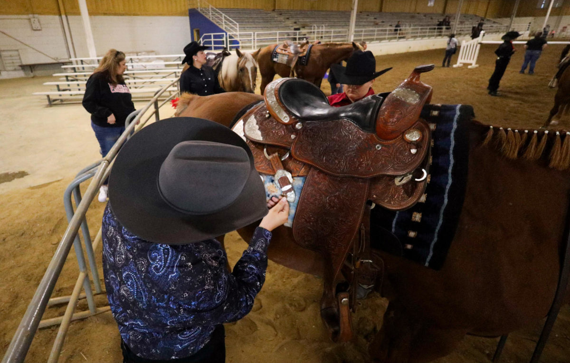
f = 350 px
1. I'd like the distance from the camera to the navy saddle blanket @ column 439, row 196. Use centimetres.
Roughly 97.2 centimetres.
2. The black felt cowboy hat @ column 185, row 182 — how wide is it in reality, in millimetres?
Roughly 317 millimetres.
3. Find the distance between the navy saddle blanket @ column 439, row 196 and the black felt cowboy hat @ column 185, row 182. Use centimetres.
Roughly 69.4 centimetres.
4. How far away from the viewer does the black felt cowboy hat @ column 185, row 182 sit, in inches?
Roughly 26.6 inches.
